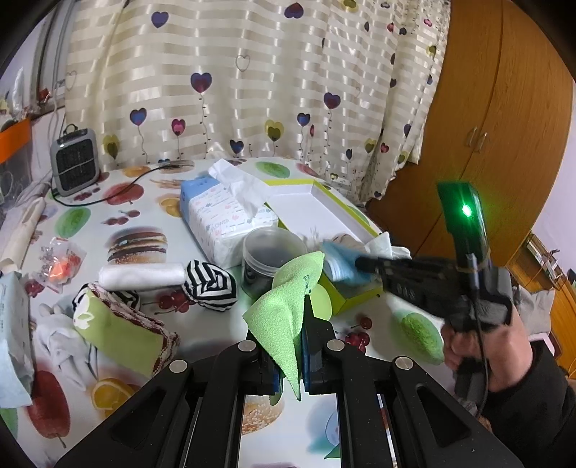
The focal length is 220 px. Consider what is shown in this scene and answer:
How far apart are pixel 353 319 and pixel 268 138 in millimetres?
634

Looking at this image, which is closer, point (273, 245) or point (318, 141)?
point (273, 245)

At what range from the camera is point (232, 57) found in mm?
420

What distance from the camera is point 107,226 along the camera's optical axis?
273 mm

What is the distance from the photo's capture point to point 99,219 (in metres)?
0.278

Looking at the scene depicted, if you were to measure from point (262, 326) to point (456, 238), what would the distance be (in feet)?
0.475

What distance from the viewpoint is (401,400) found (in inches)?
1.87

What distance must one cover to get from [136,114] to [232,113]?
27.6 centimetres

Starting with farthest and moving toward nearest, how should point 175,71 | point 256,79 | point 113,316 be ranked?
1. point 256,79
2. point 175,71
3. point 113,316

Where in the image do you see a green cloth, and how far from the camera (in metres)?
[286, 313], 0.092 metres

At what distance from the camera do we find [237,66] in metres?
0.441

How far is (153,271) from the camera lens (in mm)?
198

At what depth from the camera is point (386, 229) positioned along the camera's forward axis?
110.7 cm

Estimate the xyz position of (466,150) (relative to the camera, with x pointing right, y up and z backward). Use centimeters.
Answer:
(76.6, 40.3, -65.3)

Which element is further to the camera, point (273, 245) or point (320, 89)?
point (320, 89)

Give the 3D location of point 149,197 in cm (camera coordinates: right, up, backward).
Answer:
(-25.8, 8.8, -35.3)

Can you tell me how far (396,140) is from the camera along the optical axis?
2.696 ft

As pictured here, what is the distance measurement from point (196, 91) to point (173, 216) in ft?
1.363
